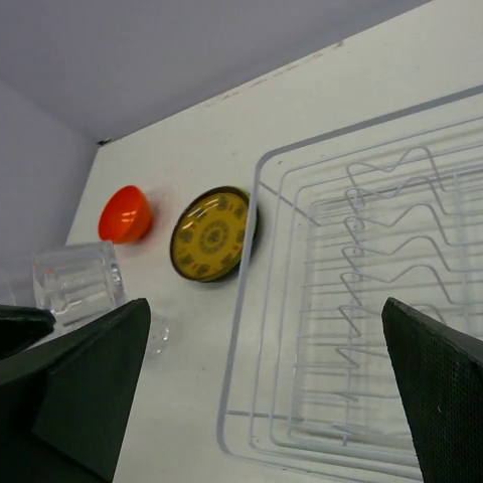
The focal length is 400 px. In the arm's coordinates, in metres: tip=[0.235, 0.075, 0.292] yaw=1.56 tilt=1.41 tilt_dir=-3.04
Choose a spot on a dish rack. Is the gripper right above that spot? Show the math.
Dish rack: pixel (450, 218)
Spot straight below the gripper: (446, 391)
Error right in the image ≈ 0.038 m
Error up in the image ≈ 0.167 m
Image right, in the arm's axes = (cos(yaw), sin(yaw)) = (cos(1.56), sin(1.56)) = (0.011, 1.000)
Image up, in the arm's axes = (-sin(yaw), cos(yaw)) = (-1.000, 0.011)
Move = error right · image right + error up · image up = 0.038 · (0.011, 1.000) + 0.167 · (-1.000, 0.011) = (-0.167, 0.040) m
Target = tip + move = (0.235, 0.075) + (-0.167, 0.040) = (0.068, 0.115) m
Distance to move = √((-0.167)² + 0.040²) = 0.172 m
Lined up (within 0.02 m)? 0.172 ≥ 0.02, so no
